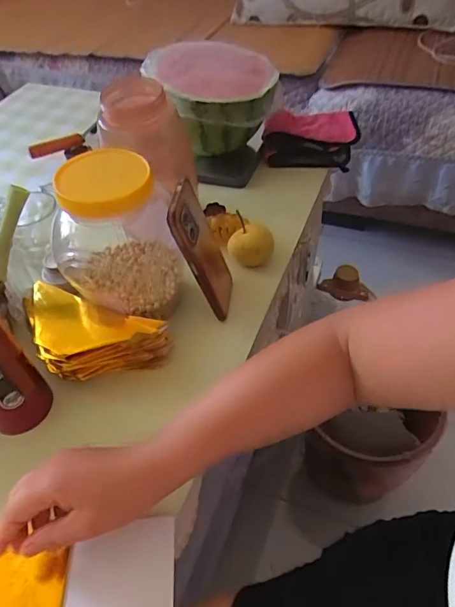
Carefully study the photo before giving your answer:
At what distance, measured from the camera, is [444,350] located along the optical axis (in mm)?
322

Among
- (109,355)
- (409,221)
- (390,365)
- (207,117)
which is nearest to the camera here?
(390,365)

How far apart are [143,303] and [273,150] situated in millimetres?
398

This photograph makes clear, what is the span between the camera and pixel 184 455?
372mm

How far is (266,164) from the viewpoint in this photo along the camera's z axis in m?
0.772

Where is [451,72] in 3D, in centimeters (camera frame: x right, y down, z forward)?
(54.3, -56.0, 110.6)

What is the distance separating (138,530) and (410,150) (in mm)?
1043

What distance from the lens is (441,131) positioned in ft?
3.461

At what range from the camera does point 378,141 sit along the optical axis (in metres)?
1.115

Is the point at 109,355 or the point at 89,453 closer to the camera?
the point at 89,453

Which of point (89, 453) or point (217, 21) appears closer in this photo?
point (89, 453)

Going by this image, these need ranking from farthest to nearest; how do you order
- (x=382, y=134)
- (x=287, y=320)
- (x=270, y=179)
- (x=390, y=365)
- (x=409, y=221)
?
(x=409, y=221) → (x=382, y=134) → (x=287, y=320) → (x=270, y=179) → (x=390, y=365)

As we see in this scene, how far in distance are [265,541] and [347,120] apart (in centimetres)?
81.6

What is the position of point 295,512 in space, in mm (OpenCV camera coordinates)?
(133, 410, 896)

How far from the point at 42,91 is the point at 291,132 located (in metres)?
0.606

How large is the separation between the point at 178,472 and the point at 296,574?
0.199m

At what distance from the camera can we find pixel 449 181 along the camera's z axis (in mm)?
1114

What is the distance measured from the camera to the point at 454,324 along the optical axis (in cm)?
31.8

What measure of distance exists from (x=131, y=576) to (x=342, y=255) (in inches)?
44.56

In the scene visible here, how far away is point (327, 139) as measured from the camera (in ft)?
2.650

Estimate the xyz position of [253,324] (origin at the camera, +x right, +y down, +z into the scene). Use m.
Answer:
(0.032, 0.027, 0.572)

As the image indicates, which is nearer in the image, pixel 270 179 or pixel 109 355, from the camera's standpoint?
pixel 109 355

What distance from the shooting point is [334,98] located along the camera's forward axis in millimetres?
1145
